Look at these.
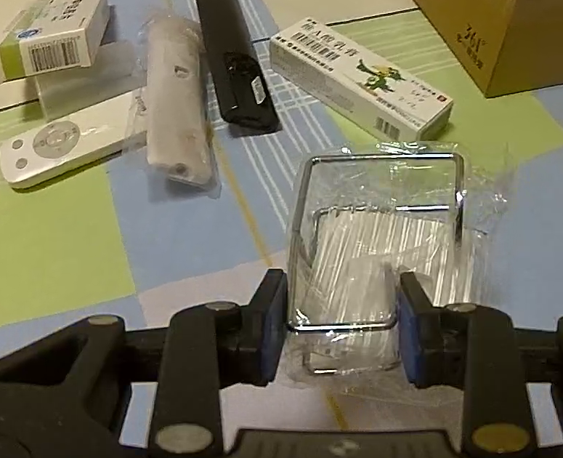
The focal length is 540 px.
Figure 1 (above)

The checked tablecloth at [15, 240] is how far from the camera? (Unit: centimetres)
28.7
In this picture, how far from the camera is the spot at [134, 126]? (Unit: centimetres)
31.8
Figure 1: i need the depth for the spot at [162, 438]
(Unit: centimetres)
6.6
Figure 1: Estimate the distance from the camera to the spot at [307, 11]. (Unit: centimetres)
40.3
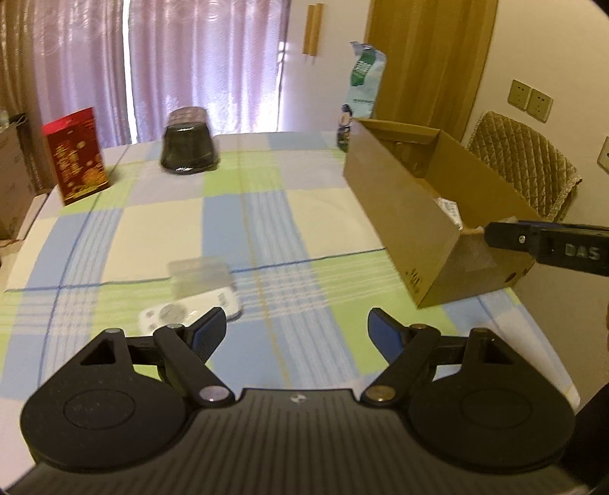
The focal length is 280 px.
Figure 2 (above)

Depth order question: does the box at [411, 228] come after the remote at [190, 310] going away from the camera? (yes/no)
yes
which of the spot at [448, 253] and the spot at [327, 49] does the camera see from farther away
spot at [327, 49]
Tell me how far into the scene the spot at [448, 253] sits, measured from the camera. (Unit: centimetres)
27.0
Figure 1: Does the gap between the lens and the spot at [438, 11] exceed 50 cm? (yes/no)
no
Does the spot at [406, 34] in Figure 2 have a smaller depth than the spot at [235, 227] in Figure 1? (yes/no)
no
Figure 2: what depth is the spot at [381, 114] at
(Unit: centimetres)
76.0
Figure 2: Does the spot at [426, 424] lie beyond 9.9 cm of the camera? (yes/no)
no
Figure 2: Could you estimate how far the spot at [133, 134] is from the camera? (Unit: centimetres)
125.5
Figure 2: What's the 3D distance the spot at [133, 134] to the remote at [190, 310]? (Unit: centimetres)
139.8
